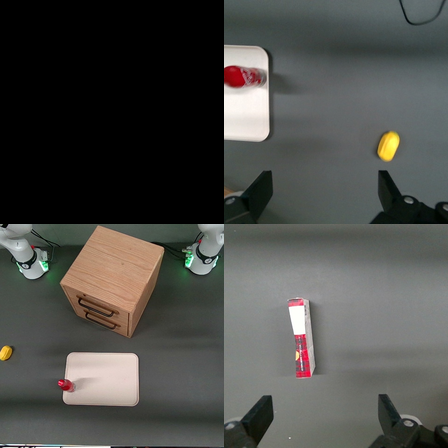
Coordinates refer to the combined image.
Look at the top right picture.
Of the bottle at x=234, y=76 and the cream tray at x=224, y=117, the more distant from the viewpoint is the cream tray.
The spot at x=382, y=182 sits 11.8 centimetres from the camera.
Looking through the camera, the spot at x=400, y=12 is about 45.9 centimetres away.
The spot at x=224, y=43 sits 48.0 centimetres from the camera.
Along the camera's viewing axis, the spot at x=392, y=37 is 46.9 centimetres out.
